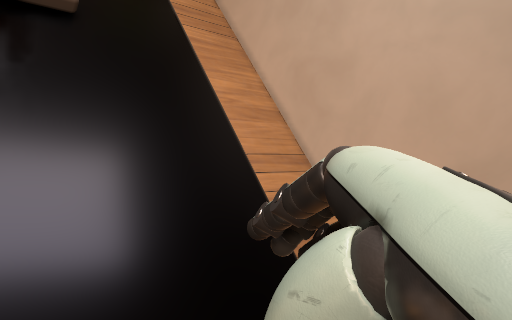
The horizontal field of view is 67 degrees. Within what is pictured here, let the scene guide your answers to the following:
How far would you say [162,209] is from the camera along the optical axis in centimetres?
42.2

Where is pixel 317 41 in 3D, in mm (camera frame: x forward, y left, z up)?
(2074, -332, 640)

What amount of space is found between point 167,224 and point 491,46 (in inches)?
59.37

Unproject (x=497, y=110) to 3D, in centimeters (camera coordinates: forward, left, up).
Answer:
(143.1, -89.9, 18.4)

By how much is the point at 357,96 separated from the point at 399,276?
1902 millimetres

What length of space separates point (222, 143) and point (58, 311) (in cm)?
30.3

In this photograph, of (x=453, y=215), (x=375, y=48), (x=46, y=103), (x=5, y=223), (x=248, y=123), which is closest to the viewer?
(x=453, y=215)

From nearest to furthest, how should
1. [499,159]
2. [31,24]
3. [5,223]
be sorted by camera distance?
[5,223]
[31,24]
[499,159]

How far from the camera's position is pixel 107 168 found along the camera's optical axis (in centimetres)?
41.7

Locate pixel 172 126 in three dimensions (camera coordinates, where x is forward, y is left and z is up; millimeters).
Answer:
(515, 112, 45)

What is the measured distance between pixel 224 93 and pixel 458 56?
112.7 centimetres

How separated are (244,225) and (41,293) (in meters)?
0.230

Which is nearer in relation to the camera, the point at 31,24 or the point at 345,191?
the point at 345,191

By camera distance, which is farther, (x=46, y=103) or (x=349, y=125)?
(x=349, y=125)

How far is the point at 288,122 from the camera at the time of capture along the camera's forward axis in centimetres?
223.8

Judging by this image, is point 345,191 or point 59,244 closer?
point 345,191

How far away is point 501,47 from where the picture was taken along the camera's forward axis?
142.1 cm

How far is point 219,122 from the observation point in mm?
577

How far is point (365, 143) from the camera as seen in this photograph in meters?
1.853

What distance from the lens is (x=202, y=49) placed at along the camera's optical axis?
225.4 centimetres

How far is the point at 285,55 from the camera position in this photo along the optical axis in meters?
2.255

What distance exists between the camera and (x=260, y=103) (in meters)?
2.227

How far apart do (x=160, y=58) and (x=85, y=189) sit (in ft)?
0.928
